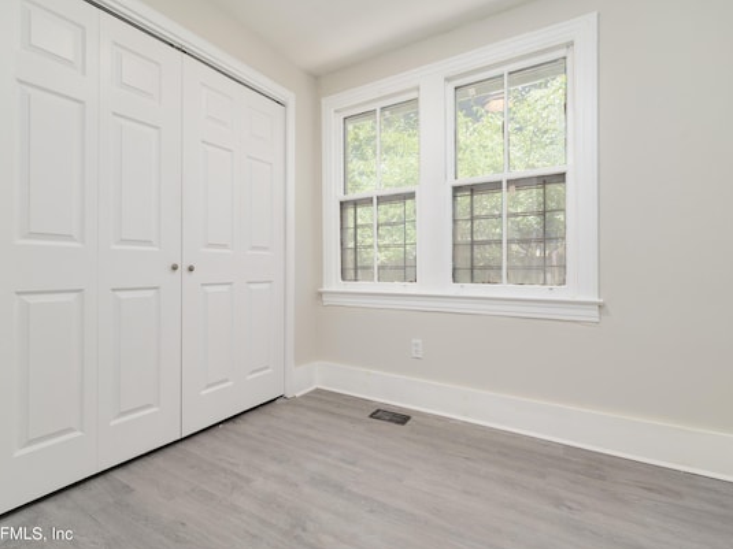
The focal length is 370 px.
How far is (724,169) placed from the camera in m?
1.74

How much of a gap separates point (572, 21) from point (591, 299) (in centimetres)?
153

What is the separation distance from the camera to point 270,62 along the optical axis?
261cm

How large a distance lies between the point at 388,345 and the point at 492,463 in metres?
1.06

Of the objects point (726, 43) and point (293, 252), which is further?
point (293, 252)

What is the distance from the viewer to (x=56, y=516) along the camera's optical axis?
1.46 meters

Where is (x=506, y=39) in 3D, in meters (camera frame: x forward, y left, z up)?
(2.25, -0.84, 1.42)

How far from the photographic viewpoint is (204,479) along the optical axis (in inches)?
67.5

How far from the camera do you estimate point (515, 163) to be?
7.56 feet

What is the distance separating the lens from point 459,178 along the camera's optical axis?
2486mm

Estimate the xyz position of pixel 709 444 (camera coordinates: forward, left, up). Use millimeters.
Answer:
(1788, -1603, -794)

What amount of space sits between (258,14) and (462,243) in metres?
1.92

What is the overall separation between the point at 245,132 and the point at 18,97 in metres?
1.17

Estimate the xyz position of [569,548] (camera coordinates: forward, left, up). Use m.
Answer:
(1.31, -0.70, -0.94)

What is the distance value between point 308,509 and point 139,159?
181 centimetres

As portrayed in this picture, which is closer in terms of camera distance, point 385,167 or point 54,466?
point 54,466

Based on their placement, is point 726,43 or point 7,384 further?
point 726,43

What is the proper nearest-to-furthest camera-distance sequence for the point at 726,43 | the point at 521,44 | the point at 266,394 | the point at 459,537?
the point at 459,537, the point at 726,43, the point at 521,44, the point at 266,394

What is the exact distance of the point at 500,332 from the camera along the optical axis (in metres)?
2.31

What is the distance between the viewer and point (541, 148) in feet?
7.30

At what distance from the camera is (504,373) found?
2.30 metres

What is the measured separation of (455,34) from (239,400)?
276 cm

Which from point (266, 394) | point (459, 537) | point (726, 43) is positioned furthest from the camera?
point (266, 394)
